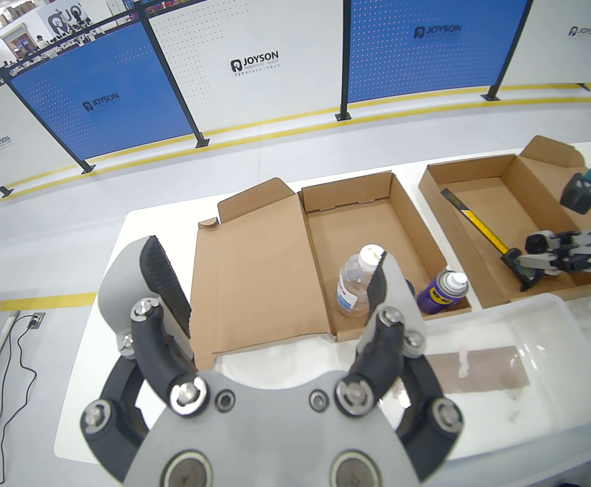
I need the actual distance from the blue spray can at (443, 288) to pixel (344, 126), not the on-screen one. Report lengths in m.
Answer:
2.213 meters.
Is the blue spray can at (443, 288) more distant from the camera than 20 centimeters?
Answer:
Yes.
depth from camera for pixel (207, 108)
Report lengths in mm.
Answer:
2096 millimeters.
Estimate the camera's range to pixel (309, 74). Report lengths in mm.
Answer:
1885 millimeters.
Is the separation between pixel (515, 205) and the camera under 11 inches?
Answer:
No.
